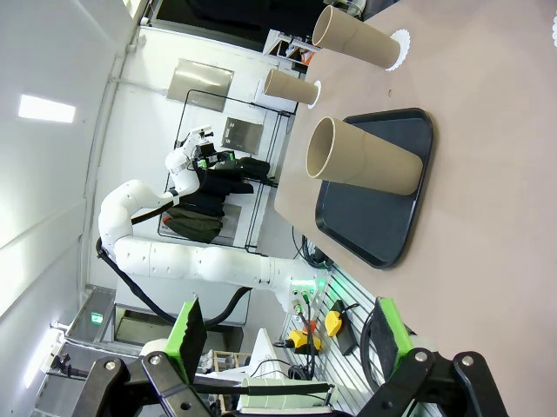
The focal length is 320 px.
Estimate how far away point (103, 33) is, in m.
2.903
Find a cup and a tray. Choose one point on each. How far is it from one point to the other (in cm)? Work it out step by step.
Cup: pixel (345, 154), depth: about 38.1 cm
Tray: pixel (368, 221), depth: about 55.3 cm
Gap across the image: about 11.7 cm
Depth gap = 55.3 - 38.1 = 17.2 cm
Distance = sqrt(gap across the image^2 + depth gap^2) = sqrt(11.7^2 + 17.2^2) = 20.8 cm
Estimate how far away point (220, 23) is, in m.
2.384
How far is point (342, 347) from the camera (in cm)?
77.0
